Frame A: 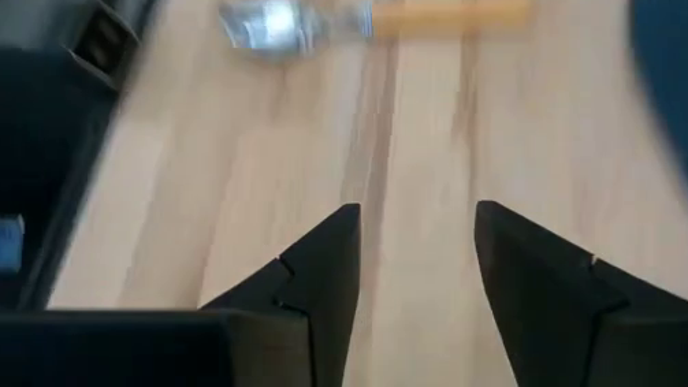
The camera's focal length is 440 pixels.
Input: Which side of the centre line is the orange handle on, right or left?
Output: right
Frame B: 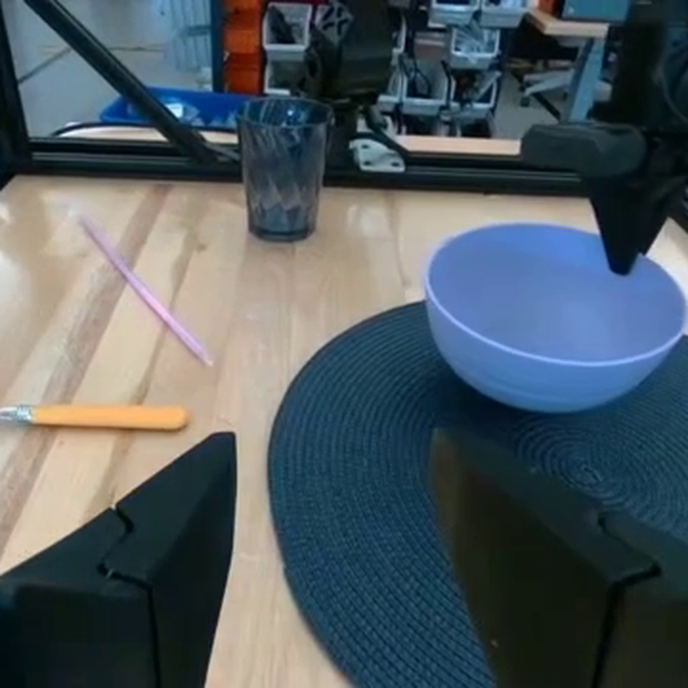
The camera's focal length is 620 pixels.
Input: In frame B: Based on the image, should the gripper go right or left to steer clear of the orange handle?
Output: right
